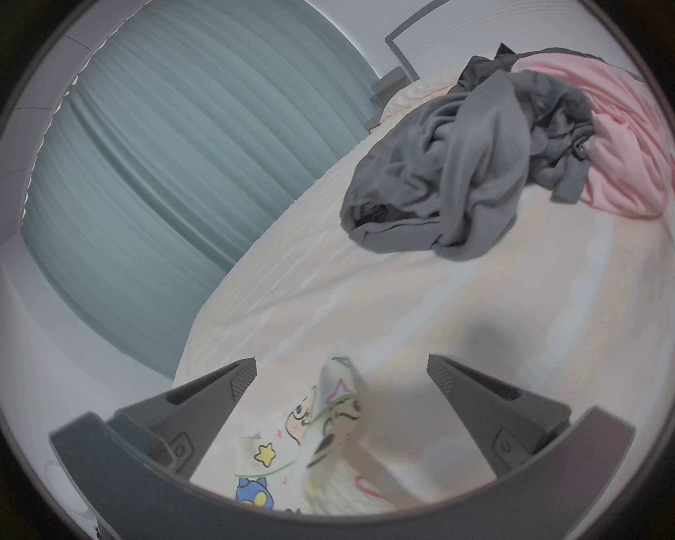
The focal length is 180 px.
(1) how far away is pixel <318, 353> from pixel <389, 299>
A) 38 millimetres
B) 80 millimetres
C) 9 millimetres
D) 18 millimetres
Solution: B
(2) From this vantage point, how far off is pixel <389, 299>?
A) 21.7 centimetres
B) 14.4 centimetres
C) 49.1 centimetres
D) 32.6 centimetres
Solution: B
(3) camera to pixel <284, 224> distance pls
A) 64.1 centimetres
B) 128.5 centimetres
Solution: A
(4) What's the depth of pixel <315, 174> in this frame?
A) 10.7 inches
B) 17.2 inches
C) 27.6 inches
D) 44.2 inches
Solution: D
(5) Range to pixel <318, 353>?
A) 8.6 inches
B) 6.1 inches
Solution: B
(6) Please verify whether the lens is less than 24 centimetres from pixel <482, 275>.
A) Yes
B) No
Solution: A
